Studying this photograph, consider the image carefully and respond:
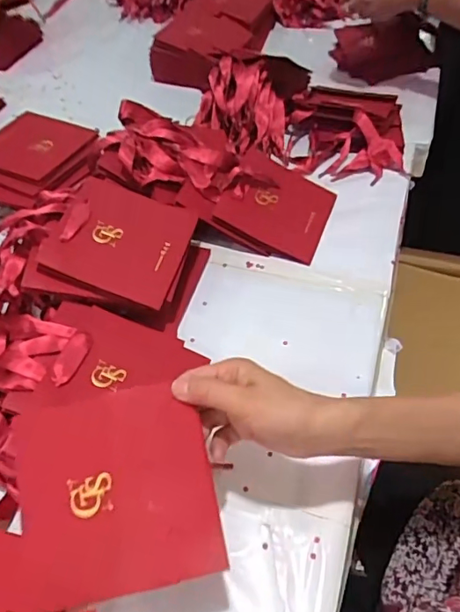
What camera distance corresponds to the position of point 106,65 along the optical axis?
100.7 cm

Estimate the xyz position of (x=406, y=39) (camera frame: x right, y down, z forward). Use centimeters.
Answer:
(31.6, -47.6, 92.7)

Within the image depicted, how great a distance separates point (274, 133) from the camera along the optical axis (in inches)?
30.44

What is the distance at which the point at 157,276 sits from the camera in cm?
57.3

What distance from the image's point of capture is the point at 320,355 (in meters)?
0.560

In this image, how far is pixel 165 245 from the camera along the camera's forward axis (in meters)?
0.585

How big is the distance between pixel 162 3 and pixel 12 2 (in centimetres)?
32.9

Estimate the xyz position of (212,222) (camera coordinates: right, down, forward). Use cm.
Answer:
(-2.2, -10.6, 64.9)

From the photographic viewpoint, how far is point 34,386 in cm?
47.6

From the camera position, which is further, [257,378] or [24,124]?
[24,124]

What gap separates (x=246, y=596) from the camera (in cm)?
42.0

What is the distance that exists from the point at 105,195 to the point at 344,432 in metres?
0.390

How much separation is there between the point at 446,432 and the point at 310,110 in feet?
1.809

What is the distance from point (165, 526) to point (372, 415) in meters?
0.171

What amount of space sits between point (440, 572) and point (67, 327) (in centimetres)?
44.5

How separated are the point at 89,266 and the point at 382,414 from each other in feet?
1.095

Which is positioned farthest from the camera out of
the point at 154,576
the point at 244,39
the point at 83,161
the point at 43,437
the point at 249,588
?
the point at 244,39

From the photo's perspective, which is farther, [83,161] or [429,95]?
[429,95]

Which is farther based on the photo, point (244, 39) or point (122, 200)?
point (244, 39)

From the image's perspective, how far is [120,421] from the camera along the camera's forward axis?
384 millimetres

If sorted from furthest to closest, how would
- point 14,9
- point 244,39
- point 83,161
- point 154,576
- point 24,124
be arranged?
point 14,9 → point 244,39 → point 24,124 → point 83,161 → point 154,576

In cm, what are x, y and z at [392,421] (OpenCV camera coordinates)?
(12.3, 8.8, 38.8)

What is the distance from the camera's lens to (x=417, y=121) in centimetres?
84.6
